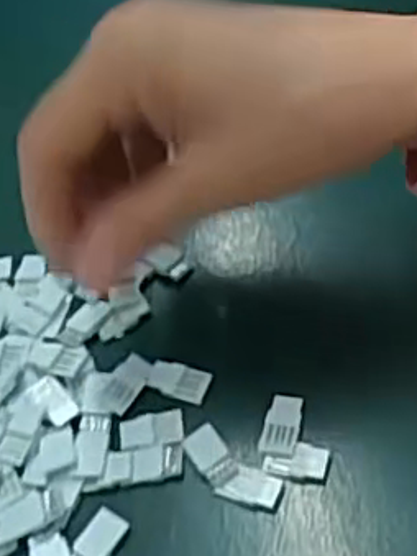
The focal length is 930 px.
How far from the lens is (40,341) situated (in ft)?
1.131

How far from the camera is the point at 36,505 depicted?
1.006ft

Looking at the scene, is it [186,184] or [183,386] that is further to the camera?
[183,386]

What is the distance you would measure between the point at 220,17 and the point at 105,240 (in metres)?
0.075

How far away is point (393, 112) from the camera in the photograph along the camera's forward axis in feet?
0.841

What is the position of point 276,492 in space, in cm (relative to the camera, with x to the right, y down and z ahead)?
(2.2, 6.7, 29.7)

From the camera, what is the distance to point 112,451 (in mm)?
314

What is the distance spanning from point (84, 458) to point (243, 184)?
11.0 cm

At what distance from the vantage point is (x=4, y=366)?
34.0 centimetres

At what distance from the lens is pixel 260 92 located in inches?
9.89

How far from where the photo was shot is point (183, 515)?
0.981 feet

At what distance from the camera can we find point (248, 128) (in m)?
0.253

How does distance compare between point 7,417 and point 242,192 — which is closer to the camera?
point 242,192

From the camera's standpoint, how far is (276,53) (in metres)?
0.255

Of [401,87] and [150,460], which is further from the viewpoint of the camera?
[150,460]

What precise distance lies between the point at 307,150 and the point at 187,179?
0.115ft

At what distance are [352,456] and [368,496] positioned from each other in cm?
1.4

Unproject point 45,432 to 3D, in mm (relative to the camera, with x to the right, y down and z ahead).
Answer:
(-54, 51, 321)

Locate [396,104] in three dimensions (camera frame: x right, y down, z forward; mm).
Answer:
(53, -49, 255)

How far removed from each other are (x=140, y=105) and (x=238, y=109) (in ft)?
0.095

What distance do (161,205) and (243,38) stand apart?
53 mm
